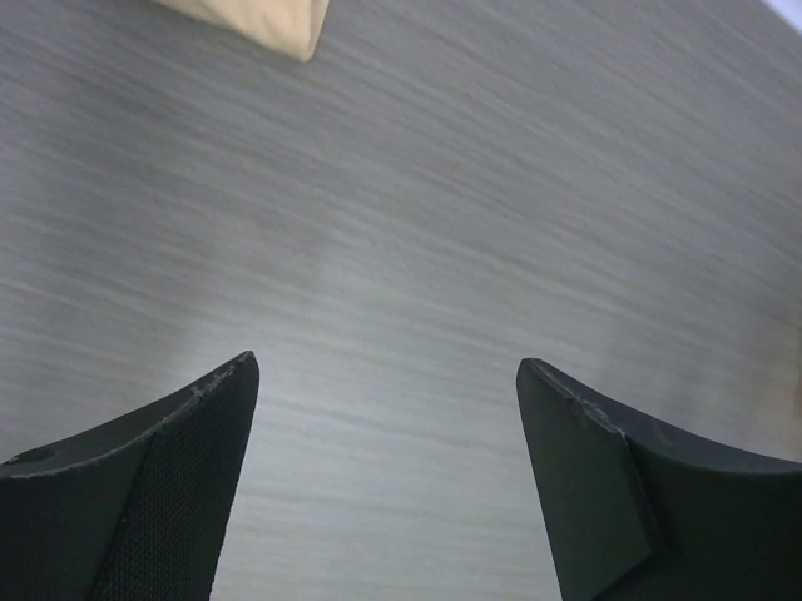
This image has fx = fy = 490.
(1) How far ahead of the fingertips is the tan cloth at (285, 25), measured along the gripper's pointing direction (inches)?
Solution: 9.3 in
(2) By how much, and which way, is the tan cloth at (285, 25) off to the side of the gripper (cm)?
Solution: left by 6.5 cm
